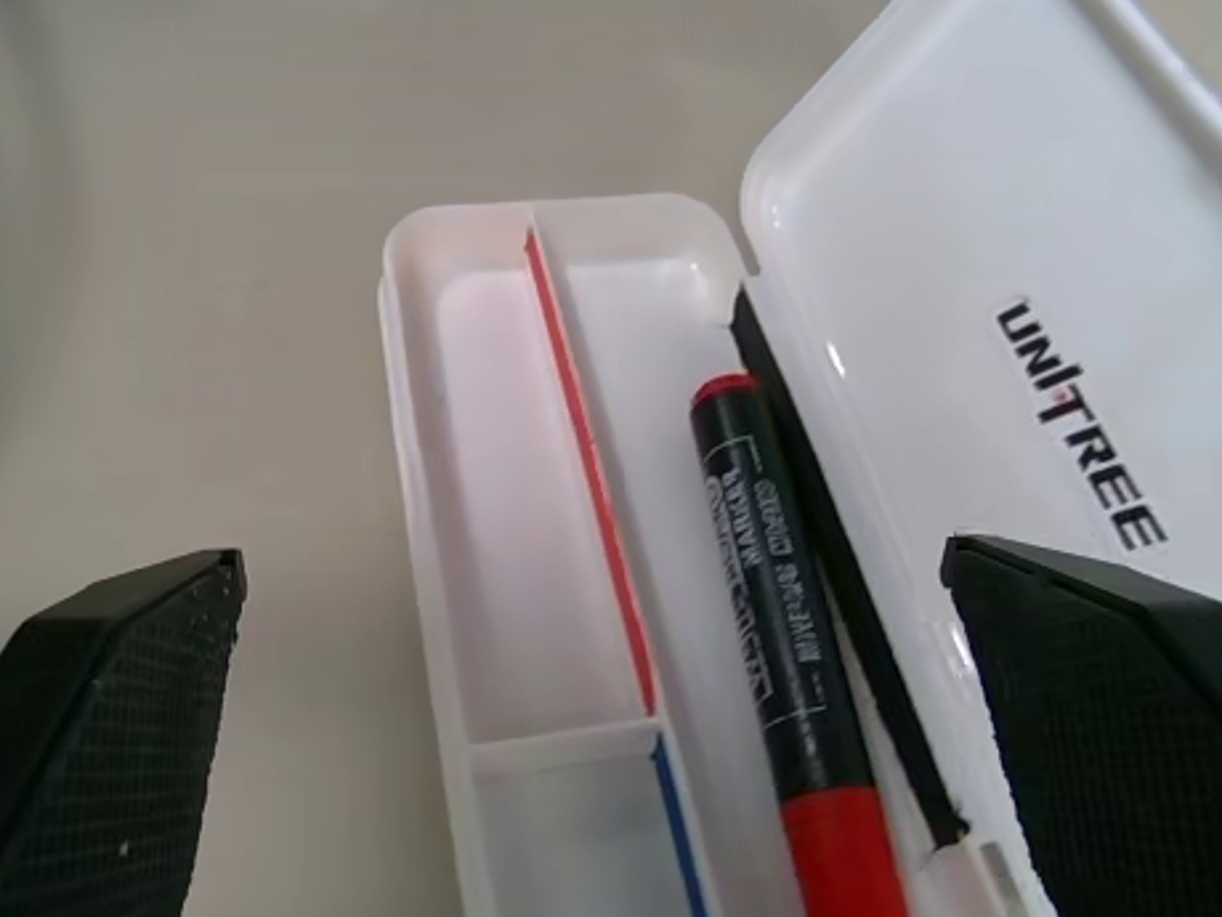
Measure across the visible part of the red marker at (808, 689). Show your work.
Physical span ≈ 1.7 cm
Endpoints: (757, 702), (845, 680)
Span in pixels = sqrt((845 - 757)^2 + (702 - 680)^2) = 91 px
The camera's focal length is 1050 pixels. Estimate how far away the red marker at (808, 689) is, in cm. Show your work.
Distance from the camera = focal length * physical span / span in pixels = 1050 * 1.7 / 91 = 19.6 cm
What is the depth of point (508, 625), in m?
0.217
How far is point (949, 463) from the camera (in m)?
0.212
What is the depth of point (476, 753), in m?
0.198
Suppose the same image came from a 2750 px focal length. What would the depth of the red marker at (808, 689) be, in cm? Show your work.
Distance from the camera = focal length * physical span / span in pixels = 2750 * 1.7 / 91 = 51.4 cm
